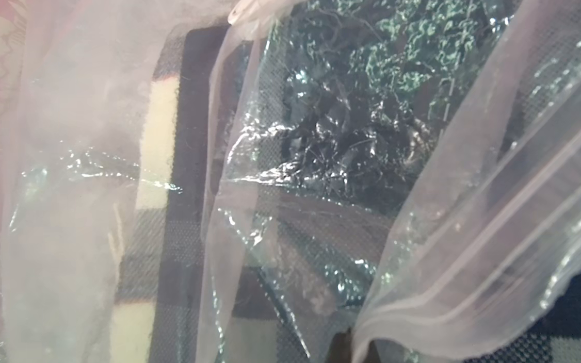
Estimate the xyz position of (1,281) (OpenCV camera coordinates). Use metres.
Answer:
(-0.242, 0.078, 0.358)

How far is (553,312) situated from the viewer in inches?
4.41

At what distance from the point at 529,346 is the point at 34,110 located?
440mm

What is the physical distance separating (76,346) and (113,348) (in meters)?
0.056

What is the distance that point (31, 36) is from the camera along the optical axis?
408mm

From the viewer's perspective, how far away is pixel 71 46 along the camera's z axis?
37.4 centimetres

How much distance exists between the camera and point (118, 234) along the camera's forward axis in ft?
0.986

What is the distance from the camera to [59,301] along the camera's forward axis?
31.9cm

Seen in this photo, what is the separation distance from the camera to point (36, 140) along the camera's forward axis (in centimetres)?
37.2

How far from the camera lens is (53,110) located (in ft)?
1.209

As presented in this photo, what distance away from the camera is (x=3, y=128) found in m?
0.403

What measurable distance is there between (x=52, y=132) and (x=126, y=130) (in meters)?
0.095

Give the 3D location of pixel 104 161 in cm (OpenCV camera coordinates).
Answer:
(-15.0, -1.8, 32.2)

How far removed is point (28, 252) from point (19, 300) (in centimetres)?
3.6

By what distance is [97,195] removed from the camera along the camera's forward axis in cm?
31.9

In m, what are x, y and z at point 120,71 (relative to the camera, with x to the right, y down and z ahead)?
(-0.145, -0.093, 0.333)
